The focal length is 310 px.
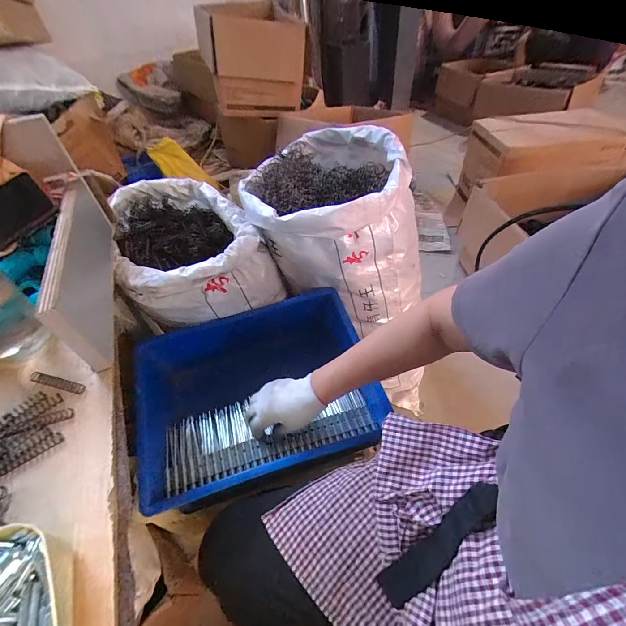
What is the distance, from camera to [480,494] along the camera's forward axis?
283 millimetres

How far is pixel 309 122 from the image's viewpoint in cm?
161.8

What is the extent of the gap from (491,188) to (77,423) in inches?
60.14

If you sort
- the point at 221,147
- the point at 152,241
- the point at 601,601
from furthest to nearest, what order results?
the point at 221,147 > the point at 152,241 > the point at 601,601

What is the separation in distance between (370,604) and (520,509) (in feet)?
0.827

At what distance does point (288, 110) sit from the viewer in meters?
1.637

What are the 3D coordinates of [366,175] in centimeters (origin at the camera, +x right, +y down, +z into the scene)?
(12.9, -33.2, 74.4)

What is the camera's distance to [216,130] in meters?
2.012

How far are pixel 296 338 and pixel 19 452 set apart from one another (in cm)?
43.7

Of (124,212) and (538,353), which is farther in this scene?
(124,212)

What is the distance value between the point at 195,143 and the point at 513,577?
2556 mm

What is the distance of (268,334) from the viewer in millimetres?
640

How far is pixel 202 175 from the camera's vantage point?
1813mm

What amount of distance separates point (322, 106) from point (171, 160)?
1278 millimetres

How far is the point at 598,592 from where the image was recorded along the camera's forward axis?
15.0 cm

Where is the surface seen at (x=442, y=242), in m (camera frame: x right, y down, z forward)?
(0.698, -0.380, 1.662)

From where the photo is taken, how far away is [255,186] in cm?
64.4

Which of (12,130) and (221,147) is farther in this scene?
(221,147)

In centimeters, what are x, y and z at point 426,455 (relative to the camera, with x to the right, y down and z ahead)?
(13.4, 16.9, 36.6)

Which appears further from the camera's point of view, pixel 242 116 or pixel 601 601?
pixel 242 116

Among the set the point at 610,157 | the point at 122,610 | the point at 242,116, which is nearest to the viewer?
the point at 122,610

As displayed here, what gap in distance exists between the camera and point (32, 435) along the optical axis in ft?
1.086

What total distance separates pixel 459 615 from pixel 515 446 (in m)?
0.165
